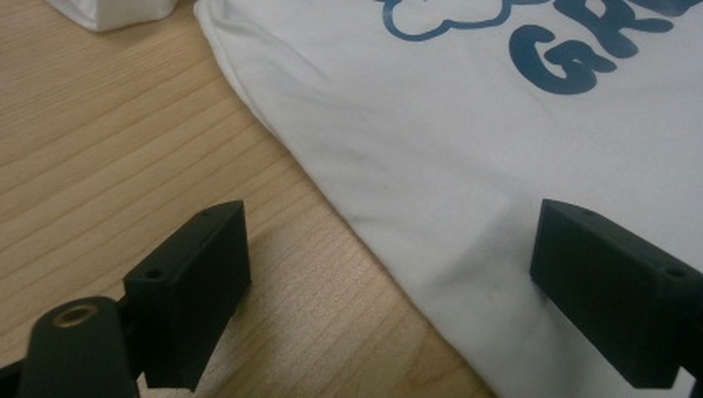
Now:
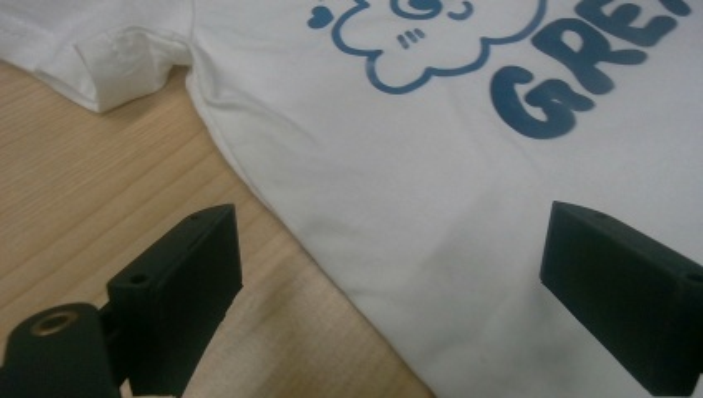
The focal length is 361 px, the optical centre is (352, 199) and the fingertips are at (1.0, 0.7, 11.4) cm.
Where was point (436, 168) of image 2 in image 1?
[449, 112]
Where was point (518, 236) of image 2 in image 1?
[531, 182]
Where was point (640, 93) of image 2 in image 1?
[665, 60]
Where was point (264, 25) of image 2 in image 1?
out of view
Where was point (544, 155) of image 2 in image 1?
[563, 109]
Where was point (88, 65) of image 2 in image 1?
out of view
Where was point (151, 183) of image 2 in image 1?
[143, 105]
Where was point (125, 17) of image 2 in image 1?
out of view
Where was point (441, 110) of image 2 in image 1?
[457, 59]
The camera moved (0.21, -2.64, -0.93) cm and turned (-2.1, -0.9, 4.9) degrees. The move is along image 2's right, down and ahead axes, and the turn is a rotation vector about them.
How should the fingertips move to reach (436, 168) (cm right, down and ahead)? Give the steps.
In image 1: (449, 112)
Lens distortion: small
Without the rotation = (449, 112) rotated by (2.1, 0.9, -4.9) degrees = (448, 89)
Disparity in y = 89 - 168 = -79 px
Pixels from centre = 89 - 199 = -110 px
Depth = (focal length * move down - pixels from centre * move ahead) / disparity = (361 * (-2.64) - (-110) * (-0.93)) / (-79) = (-953.04 - 102.3) / (-79) = -1055.34 / (-79) = 13.4 cm
Right of the camera = (x - centre x) * depth / focal length = (436 - 352) * 13.4 / 361 = 3.1 cm
Down from the camera = (y - centre y) * depth / focal length = (168 - 199) * 13.4 / 361 = -1.2 cm
From the fingertips = (right, down, depth) - fingertips = (3.1, -1.2, 13.4) - (1.0, 0.7, 11.4) = (2.1, -1.9, 2.0) cm
Would the fingertips close on that exact spot? no
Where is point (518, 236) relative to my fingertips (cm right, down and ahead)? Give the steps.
In image 1: (531, 182)
Lens distortion: small
Without the rotation = (531, 182) rotated by (2.1, 0.9, -4.9) degrees = (536, 153)
Disparity in y = 153 - 236 = -83 px
Pixels from centre = 153 - 199 = -46 px
Depth = (focal length * move down - pixels from centre * move ahead) / disparity = (361 * (-2.64) - (-46) * (-0.93)) / (-83) = (-953.04 - 42.78) / (-83) = -995.82 / (-83) = 12.0 cm
Right of the camera = (x - centre x) * depth / focal length = (518 - 352) * 12.0 / 361 = 5.5 cm
Down from the camera = (y - centre y) * depth / focal length = (236 - 199) * 12.0 / 361 = 1.2 cm
From the fingertips = (right, down, depth) - fingertips = (5.5, 1.2, 12.0) - (1.0, 0.7, 11.4) = (4.5, 0.5, 0.6) cm
Would the fingertips close on that exact spot? maybe
